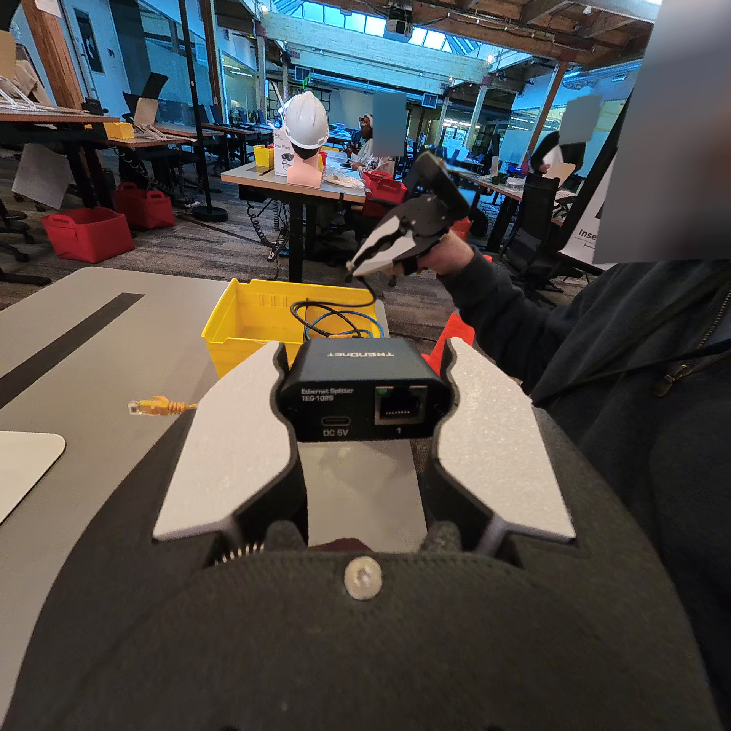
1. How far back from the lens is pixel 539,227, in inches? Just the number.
88.6
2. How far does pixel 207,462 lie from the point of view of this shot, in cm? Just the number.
7.3
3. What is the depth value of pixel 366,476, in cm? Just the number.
41.5
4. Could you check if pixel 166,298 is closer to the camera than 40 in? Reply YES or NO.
YES
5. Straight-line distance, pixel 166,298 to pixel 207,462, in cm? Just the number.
77.7
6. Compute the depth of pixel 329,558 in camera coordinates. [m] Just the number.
0.052
